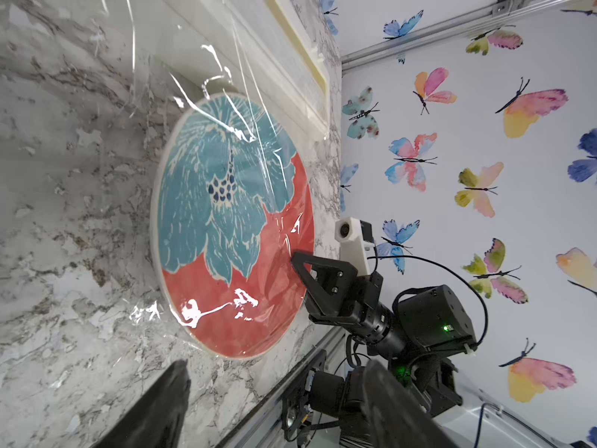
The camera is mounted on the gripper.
how much further does the gripper need to advance to be level with the plastic wrap at (196, 310)
[A] 0.6 inches [B] 1.0 inches [C] 2.8 inches [D] 1.7 inches
C
Quick one: lateral offset from the jaws to the plastic wrap at (196, 310)?
[A] 2.1 inches left [B] 2.1 inches right
A
